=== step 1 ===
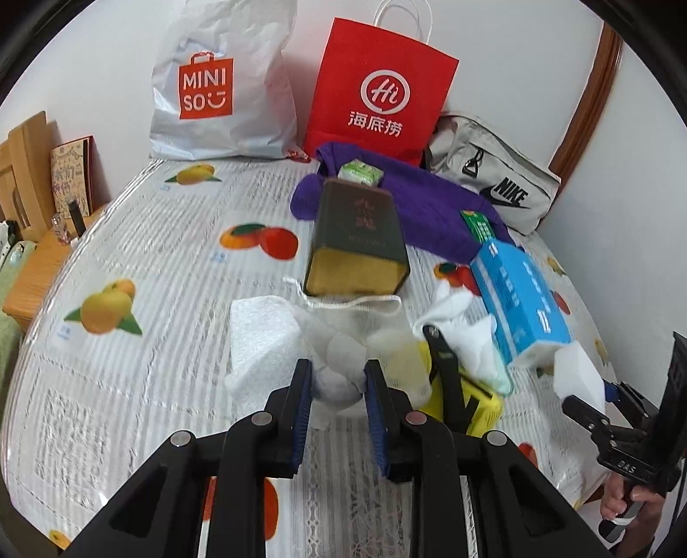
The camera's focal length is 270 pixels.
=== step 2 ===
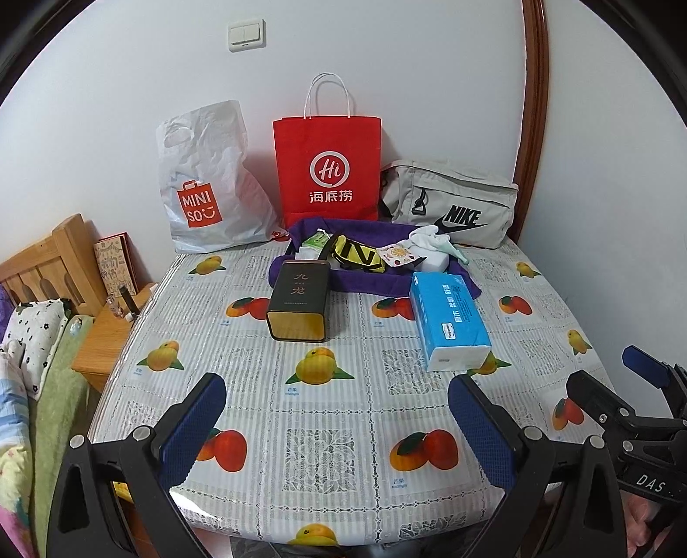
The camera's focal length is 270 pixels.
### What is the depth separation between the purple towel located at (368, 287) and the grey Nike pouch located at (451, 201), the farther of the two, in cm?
about 10.6 cm

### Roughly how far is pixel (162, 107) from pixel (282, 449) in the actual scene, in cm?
about 80.4 cm

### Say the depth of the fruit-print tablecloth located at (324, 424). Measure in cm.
about 28.0 cm

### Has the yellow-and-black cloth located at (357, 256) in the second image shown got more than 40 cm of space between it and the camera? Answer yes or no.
yes

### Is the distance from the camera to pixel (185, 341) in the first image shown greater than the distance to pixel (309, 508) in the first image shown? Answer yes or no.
yes

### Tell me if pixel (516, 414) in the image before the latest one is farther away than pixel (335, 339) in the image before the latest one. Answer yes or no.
yes

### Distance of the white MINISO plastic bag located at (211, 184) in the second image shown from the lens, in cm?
about 45.1 cm

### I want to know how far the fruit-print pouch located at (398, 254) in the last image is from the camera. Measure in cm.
about 49.8 cm

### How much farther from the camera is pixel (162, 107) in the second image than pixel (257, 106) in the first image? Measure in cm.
17.0 cm

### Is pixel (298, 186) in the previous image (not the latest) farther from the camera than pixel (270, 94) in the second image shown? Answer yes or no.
no

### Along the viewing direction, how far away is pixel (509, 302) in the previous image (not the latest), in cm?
about 25.6 cm

